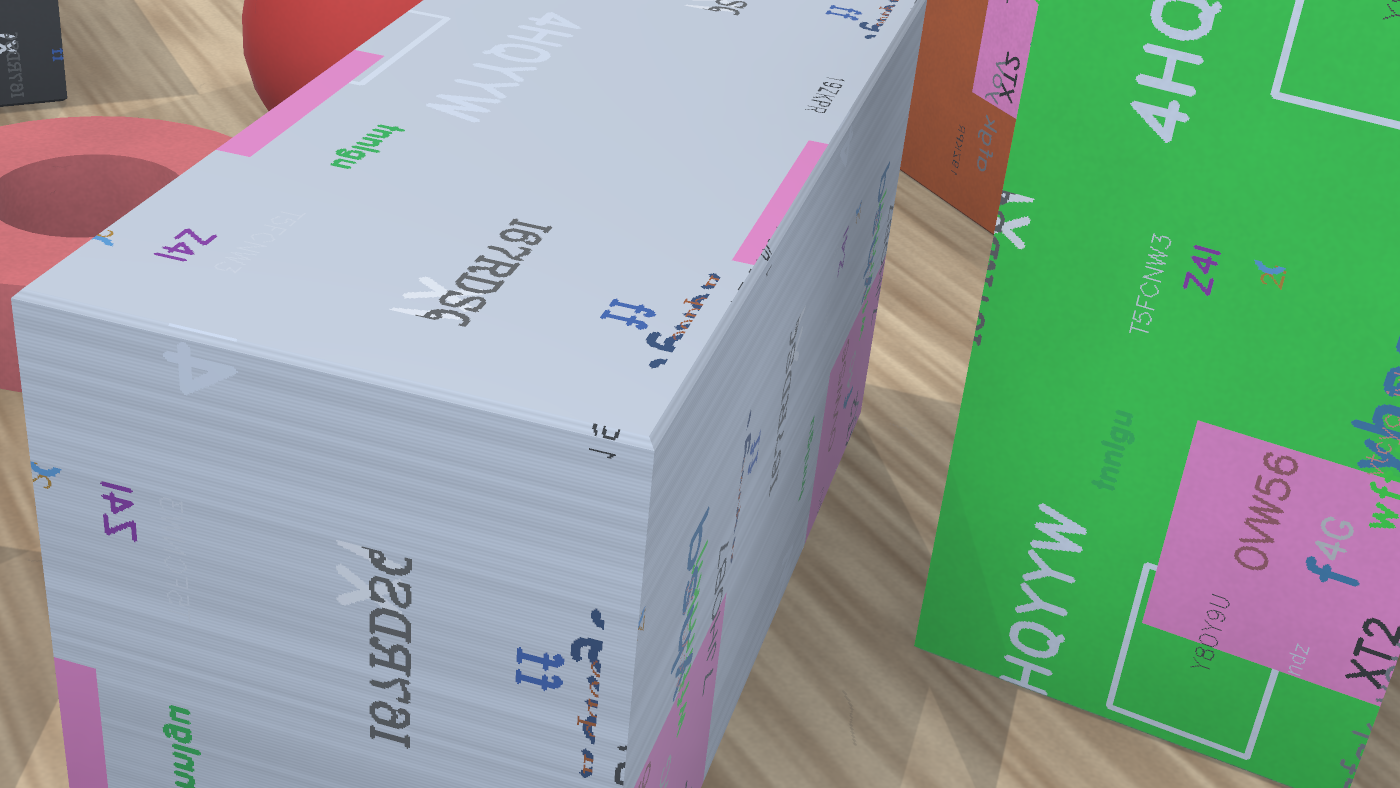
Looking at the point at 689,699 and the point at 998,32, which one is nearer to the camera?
the point at 689,699

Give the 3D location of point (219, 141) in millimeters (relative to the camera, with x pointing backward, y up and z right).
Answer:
(-323, 45, -86)

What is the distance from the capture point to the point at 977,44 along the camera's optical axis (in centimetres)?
35.5

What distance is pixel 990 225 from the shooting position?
36.3 cm

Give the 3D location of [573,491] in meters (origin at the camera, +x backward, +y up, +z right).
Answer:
(-0.157, -0.008, -0.011)

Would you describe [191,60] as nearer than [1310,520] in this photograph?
No

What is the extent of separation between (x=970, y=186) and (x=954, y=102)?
0.68 inches

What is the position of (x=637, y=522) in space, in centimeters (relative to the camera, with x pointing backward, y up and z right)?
(-15.7, -1.1, -0.5)

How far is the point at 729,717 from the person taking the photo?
9.06 inches

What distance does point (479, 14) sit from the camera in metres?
0.24

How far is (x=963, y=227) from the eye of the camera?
1.199ft

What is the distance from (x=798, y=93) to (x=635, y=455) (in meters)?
0.08

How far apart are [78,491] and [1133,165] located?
11.8 centimetres

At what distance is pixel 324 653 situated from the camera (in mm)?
175

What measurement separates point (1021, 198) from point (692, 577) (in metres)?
0.06

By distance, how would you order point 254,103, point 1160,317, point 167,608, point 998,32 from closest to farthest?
point 167,608
point 1160,317
point 998,32
point 254,103

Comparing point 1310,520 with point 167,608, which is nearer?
point 167,608

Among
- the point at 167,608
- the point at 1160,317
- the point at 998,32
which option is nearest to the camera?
the point at 167,608

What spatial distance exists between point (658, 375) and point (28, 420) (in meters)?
0.06

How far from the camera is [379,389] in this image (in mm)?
158

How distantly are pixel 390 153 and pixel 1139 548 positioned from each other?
0.10 meters

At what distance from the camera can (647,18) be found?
0.790ft

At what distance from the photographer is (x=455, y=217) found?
18.5 cm
